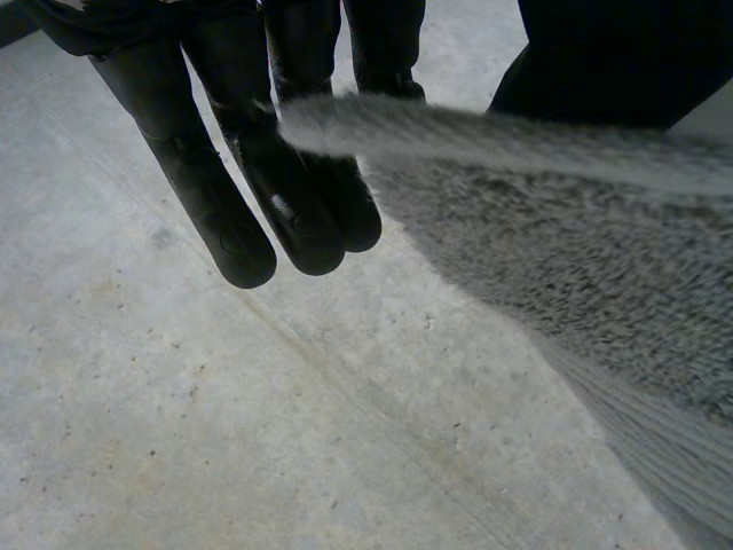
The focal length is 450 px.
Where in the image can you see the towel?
(551, 241)

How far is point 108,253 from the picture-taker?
0.836 metres

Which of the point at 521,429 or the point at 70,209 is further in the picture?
the point at 70,209

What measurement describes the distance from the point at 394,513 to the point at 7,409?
628 mm

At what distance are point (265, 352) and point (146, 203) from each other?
1.327 feet

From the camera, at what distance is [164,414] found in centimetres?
70.8

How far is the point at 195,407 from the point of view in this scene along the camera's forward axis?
0.713m

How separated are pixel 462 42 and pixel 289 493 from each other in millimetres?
1076

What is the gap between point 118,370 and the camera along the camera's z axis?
738 mm

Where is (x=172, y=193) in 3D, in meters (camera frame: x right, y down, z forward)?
(-0.392, -0.172, 0.898)

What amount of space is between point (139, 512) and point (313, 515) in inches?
9.92

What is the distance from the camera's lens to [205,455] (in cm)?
68.1

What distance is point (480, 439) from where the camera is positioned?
0.698 metres

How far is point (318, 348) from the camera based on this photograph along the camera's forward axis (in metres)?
0.760

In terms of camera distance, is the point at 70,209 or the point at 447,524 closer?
the point at 447,524

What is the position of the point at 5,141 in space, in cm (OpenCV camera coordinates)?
(-77.8, -29.5, 95.6)

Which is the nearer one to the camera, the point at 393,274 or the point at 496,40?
the point at 393,274

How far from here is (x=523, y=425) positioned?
2.321 ft
